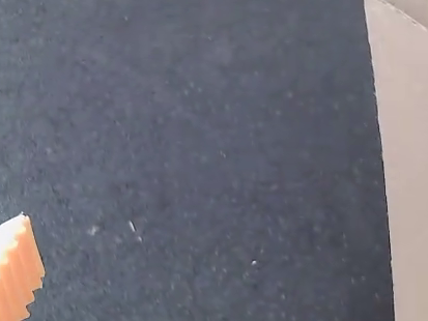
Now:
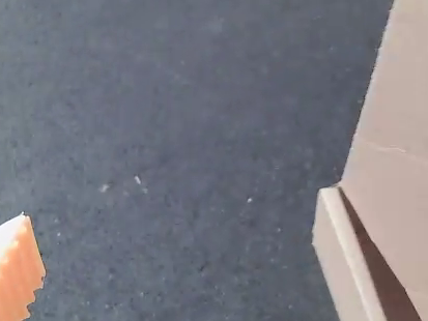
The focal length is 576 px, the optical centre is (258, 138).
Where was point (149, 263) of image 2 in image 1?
[143, 320]
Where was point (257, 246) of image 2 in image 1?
[259, 310]
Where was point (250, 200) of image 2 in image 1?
[255, 262]
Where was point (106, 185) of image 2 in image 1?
[95, 227]
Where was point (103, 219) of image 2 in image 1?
[91, 265]
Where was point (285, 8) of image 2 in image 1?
[303, 41]
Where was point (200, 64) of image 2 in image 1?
[206, 96]
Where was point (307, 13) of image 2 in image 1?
[326, 50]
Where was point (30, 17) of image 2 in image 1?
[11, 7]
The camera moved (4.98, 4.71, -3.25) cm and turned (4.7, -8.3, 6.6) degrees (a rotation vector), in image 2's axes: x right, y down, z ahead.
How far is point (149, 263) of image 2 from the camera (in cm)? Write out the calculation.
In image 1: (143, 320)
Lens distortion: too large to triangulate
Estimated depth ≈ 28.6 cm
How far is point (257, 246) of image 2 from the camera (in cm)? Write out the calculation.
In image 1: (259, 310)
Lens distortion: too large to triangulate
Estimated depth ≈ 28.8 cm
